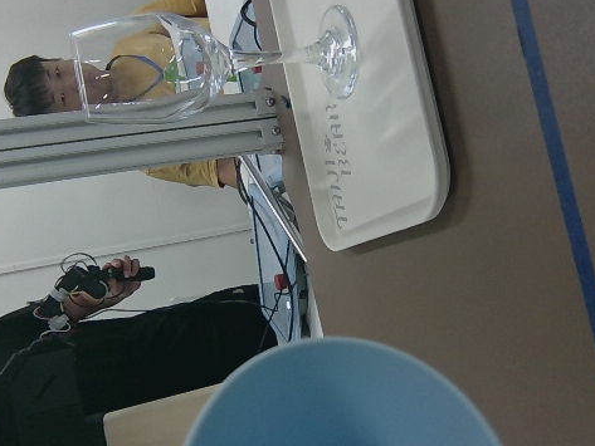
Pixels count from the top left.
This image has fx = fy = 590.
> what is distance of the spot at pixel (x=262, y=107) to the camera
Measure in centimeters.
Roughly 62.1 centimeters
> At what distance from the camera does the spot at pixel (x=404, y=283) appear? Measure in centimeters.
Roughly 42.6 centimeters
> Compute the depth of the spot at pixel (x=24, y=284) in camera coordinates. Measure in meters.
Roughly 2.189 meters
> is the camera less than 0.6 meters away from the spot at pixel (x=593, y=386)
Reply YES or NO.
YES
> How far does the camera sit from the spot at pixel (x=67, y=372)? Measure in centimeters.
Roughly 109.5 centimeters
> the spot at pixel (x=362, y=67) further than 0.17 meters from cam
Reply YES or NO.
YES
